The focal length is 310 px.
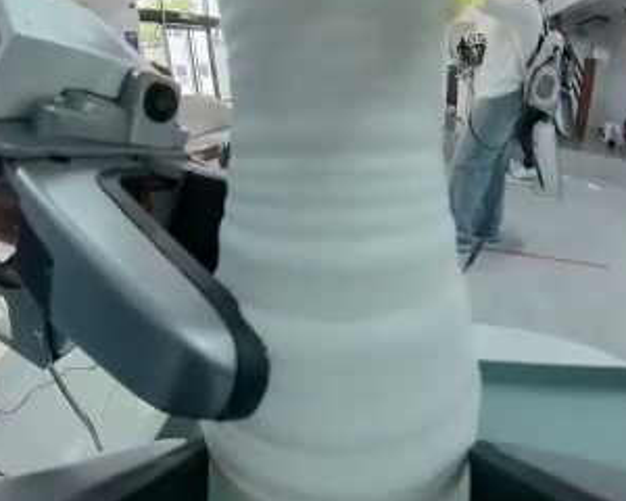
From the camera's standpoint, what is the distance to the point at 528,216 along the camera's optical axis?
2.01m

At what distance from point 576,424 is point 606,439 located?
0.075ft

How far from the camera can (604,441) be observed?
130 millimetres

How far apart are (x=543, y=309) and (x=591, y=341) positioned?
0.25 m

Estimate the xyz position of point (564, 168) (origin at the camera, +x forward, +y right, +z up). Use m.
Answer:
(2.998, 2.868, 1.030)

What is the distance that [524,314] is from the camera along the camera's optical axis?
115.2 cm

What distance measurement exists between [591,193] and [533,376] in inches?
138.01

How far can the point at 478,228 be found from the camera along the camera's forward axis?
1649mm

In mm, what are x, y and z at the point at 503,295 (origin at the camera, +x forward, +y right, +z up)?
(1272, 866, -190)

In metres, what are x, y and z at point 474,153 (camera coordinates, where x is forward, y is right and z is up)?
(1.458, 0.805, 0.506)

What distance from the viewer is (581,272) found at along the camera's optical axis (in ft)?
4.49

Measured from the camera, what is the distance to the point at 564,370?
6.75 inches

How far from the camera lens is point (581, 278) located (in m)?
1.33

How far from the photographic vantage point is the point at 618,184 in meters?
2.75

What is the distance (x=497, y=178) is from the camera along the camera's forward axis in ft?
5.00
